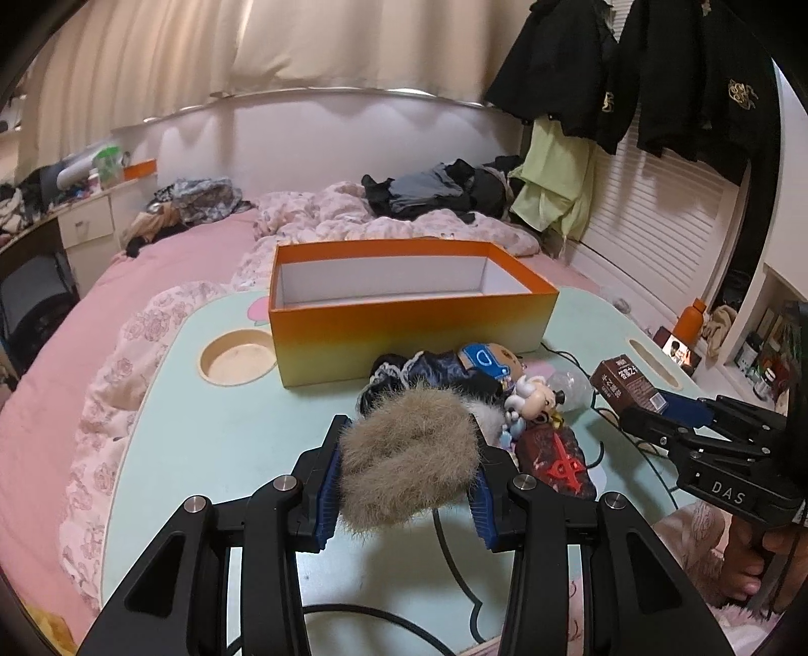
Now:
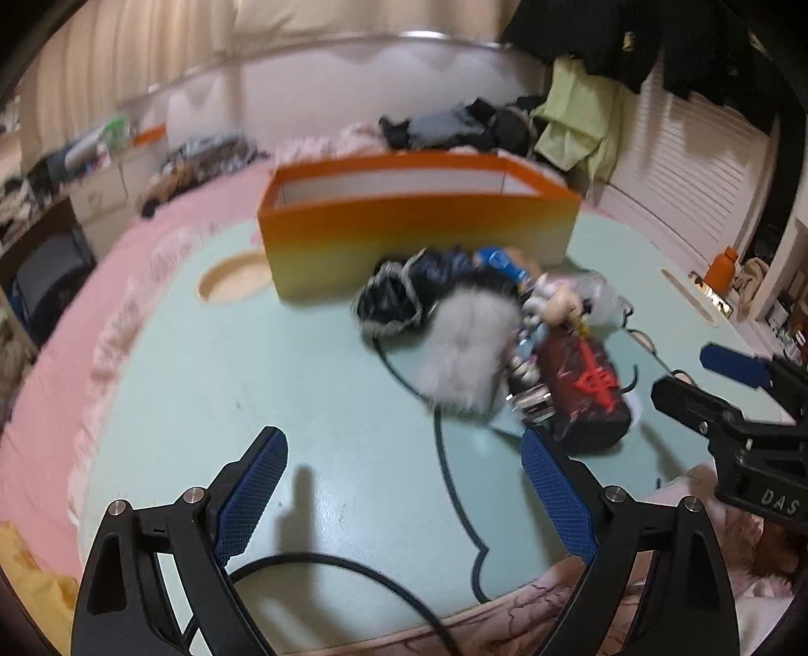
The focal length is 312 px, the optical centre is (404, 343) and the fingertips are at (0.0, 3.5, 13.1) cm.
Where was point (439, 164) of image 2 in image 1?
[427, 249]
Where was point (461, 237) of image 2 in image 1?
[451, 332]
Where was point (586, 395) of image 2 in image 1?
[557, 480]
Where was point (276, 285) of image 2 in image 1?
[281, 372]
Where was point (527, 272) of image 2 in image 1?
[509, 368]
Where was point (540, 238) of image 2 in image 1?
[520, 330]
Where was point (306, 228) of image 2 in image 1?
[313, 327]
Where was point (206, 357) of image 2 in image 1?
[217, 437]
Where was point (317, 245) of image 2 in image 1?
[322, 341]
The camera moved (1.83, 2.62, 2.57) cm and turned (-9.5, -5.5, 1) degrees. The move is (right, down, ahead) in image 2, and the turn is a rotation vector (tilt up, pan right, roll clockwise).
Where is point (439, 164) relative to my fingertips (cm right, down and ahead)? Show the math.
In image 1: (427, 249)
Lens distortion: too large to triangulate
Estimated depth ≈ 27.4 cm
Right of the camera ≈ 3.5 cm
Down from the camera ≈ -17.9 cm
Offset = (right, down, depth) - fingertips = (3.5, -17.9, 27.4) - (0.0, 3.5, 13.1) = (3.5, -21.4, 14.3) cm
Between the fingers? no
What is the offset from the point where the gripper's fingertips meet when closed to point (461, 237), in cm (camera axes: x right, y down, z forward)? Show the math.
In image 1: (451, 332)
Lens distortion: too large to triangulate
Estimated depth ≈ 20.1 cm
Right of the camera ≈ 3.9 cm
Down from the camera ≈ -7.2 cm
Offset = (right, down, depth) - fingertips = (3.9, -7.2, 20.1) - (0.0, 3.5, 13.1) = (3.9, -10.7, 7.0) cm
Between the fingers? no
